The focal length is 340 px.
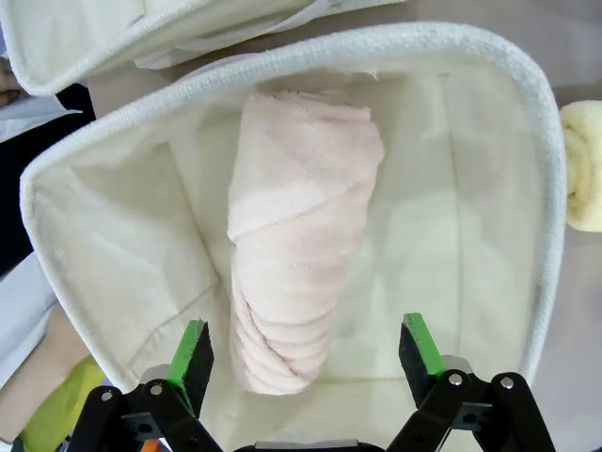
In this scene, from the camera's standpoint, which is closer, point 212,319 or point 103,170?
point 103,170

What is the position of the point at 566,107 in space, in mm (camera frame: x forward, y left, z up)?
(151, -160, 74)

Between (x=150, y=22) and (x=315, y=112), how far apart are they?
0.084 m

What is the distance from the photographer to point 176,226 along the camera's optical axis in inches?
9.36

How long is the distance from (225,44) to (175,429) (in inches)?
8.02

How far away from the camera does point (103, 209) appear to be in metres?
0.177

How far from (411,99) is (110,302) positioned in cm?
22.0

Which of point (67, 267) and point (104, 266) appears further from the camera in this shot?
point (104, 266)

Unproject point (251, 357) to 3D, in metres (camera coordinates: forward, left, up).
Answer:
(0.223, 0.034, -0.087)

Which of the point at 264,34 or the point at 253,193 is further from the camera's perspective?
the point at 264,34

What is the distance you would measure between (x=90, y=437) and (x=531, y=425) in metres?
0.119

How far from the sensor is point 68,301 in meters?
0.149

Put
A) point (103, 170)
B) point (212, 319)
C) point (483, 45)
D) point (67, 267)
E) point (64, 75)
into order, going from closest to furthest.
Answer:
point (483, 45)
point (64, 75)
point (67, 267)
point (103, 170)
point (212, 319)

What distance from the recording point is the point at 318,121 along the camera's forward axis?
15.3 centimetres

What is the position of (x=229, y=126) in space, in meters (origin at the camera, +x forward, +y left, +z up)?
(0.223, 0.049, 0.072)

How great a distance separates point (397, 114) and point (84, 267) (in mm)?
206

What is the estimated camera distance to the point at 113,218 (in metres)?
0.183

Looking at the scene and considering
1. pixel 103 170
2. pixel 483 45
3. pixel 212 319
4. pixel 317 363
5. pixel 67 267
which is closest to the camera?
pixel 483 45

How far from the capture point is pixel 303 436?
261 millimetres

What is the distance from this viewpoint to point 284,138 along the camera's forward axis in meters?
0.157

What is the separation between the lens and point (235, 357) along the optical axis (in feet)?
0.784

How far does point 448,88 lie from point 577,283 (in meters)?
0.201

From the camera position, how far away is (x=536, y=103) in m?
0.070
